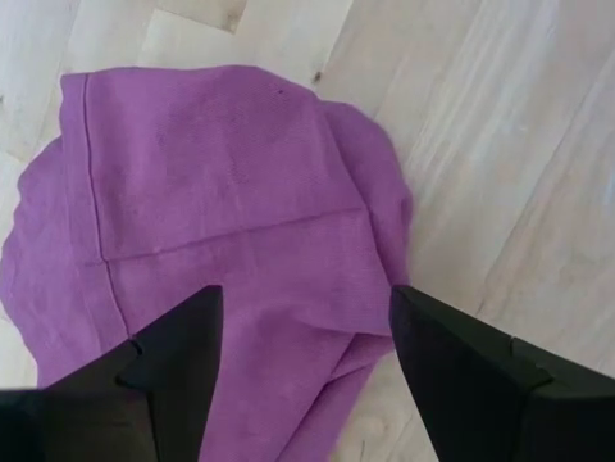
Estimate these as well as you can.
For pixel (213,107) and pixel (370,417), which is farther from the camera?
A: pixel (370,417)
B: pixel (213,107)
A

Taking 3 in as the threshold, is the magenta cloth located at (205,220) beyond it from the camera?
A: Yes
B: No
A

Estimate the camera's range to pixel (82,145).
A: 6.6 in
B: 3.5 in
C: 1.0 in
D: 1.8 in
A

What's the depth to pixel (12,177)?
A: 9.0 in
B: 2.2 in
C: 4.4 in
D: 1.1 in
A

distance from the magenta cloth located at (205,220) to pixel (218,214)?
0.2 in.

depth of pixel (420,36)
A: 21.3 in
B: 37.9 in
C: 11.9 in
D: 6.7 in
D

